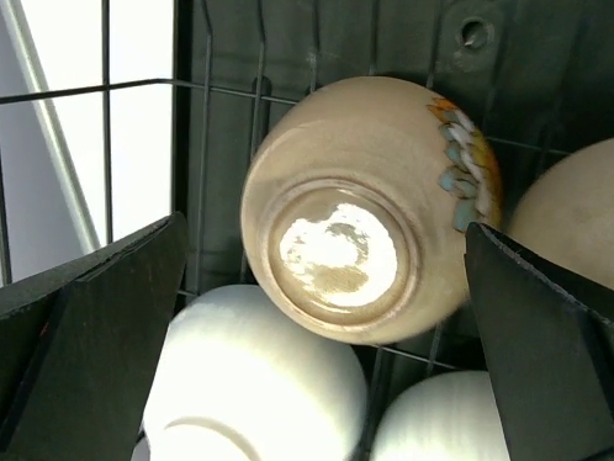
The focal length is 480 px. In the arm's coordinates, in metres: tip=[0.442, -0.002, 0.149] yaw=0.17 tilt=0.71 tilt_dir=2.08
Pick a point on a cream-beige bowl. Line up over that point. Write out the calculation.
Cream-beige bowl: at (359, 207)
Going straight down, the gripper lands at: (340, 216)
Gap right in the image ≈ 0.007 m
Gap up in the image ≈ 0.003 m
Image right, in the arm's axes = (cos(yaw), sin(yaw)) = (cos(0.17), sin(0.17)) = (0.986, 0.169)
Image up, in the arm's axes = (-sin(yaw), cos(yaw)) = (-0.169, 0.986)
Move = gap right · image right + gap up · image up = 0.007 · (0.986, 0.169) + 0.003 · (-0.169, 0.986) = (0.006, 0.004) m
Goal = tip + move = (0.442, -0.002) + (0.006, 0.004) = (0.448, 0.002) m
Distance to move = √(0.006² + 0.004²) = 0.007 m
Lined up before the move (within 0.02 m)? 0.007 < 0.02, so yes
